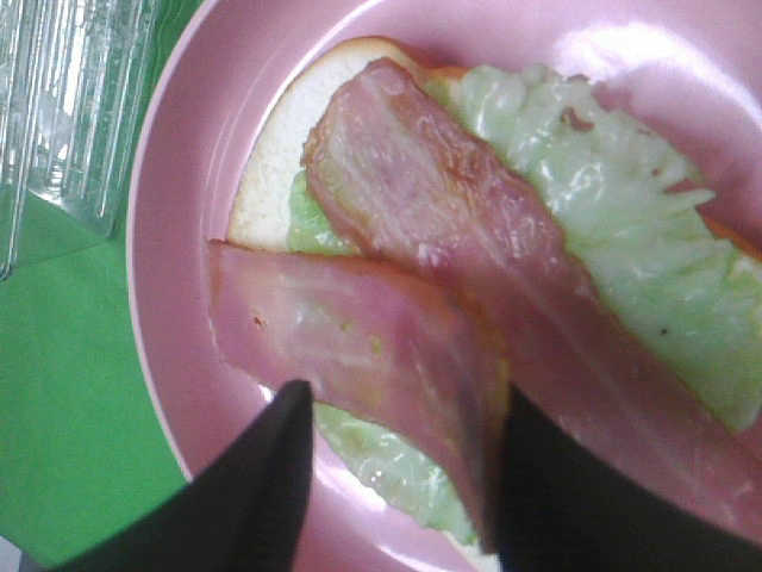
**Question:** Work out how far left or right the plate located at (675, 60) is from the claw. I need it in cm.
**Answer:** 6.2 cm right.

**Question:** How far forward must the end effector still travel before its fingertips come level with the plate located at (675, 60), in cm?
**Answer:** Approximately 4.6 cm.

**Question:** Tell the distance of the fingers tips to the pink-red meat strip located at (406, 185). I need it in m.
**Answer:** Approximately 0.063 m.

